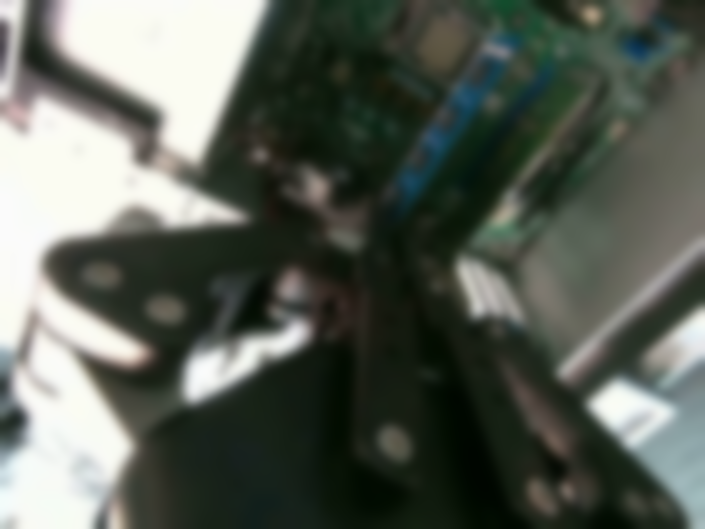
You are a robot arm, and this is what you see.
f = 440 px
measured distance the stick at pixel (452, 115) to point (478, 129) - 0.20 meters
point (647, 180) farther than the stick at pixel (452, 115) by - 0.15 meters
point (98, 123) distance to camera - 0.19 meters
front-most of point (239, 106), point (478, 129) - point (239, 106)
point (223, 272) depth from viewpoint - 0.09 meters
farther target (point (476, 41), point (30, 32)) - point (476, 41)
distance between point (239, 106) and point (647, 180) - 0.27 meters
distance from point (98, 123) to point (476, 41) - 0.25 meters
